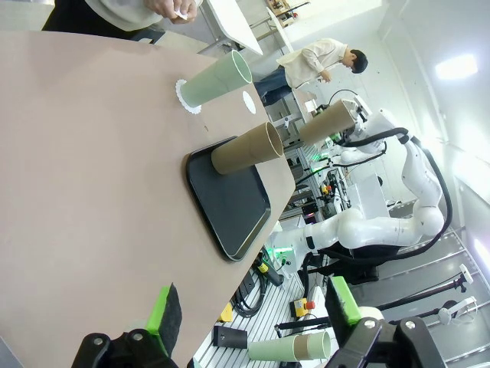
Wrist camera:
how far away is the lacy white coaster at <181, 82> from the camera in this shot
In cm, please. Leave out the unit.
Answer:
64.9
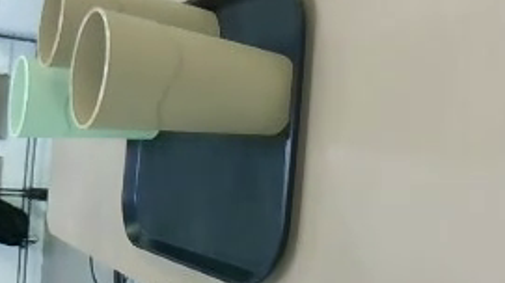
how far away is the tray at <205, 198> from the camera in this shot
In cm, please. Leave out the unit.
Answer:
63.8
